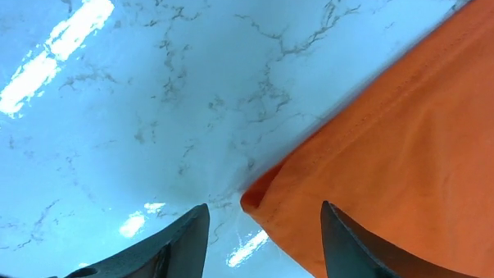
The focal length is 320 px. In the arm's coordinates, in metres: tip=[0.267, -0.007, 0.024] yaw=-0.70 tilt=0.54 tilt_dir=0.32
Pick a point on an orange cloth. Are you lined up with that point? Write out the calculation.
Orange cloth: pixel (421, 161)
Going straight down, the gripper lands at: (254, 197)
Gap right in the image ≈ 0.101 m
Gap up in the image ≈ 0.008 m
Image right, in the arm's axes = (cos(yaw), sin(yaw)) = (cos(-0.70), sin(-0.70)) = (0.765, -0.644)
Image up, in the arm's axes = (-sin(yaw), cos(yaw)) = (0.644, 0.765)
Move = gap right × image right + gap up × image up = 0.101 × (0.765, -0.644) + 0.008 × (0.644, 0.765) = (0.082, -0.059) m
Target = tip + move = (0.267, -0.007) + (0.082, -0.059) = (0.349, -0.066) m
Distance to move = √(0.082² + (-0.059)²) = 0.101 m
Lined up (within 0.02 m)? 0.101 ≥ 0.02, so no
